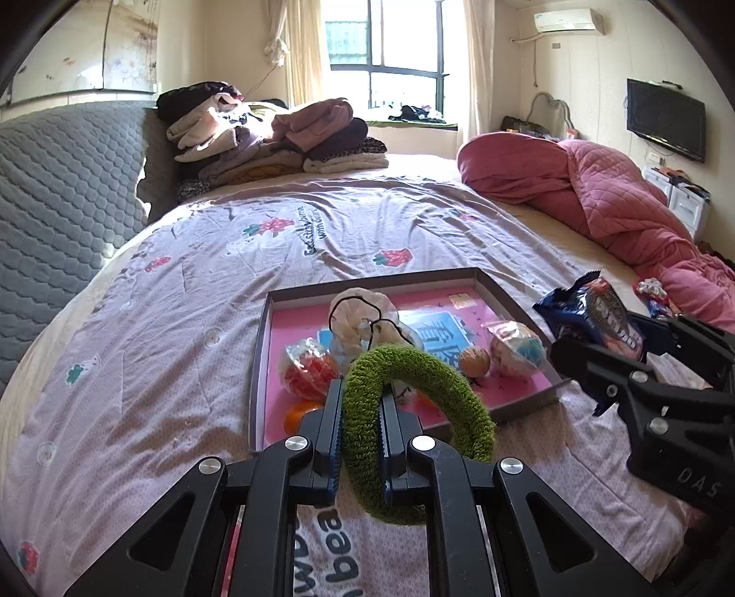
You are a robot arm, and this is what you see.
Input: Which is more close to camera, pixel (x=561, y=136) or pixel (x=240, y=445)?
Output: Pixel (x=240, y=445).
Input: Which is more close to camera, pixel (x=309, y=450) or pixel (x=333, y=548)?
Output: Pixel (x=309, y=450).
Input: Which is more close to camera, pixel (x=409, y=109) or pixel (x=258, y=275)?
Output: Pixel (x=258, y=275).
